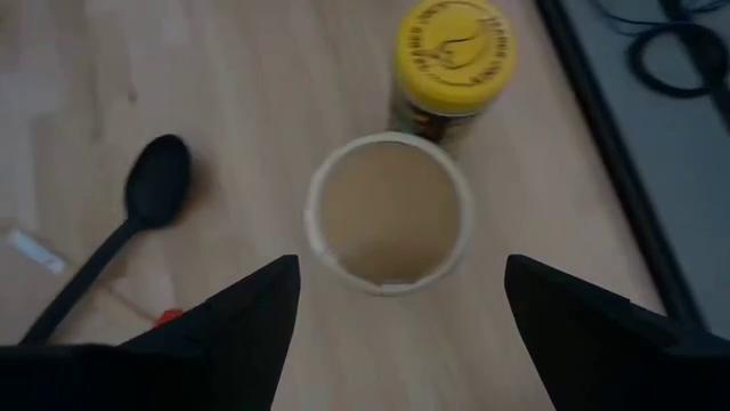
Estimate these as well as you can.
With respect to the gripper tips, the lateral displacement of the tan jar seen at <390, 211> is 0.2 cm to the left.
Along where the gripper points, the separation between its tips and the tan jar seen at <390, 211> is 3.4 cm.
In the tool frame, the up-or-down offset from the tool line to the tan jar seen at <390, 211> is 0.5 cm up.
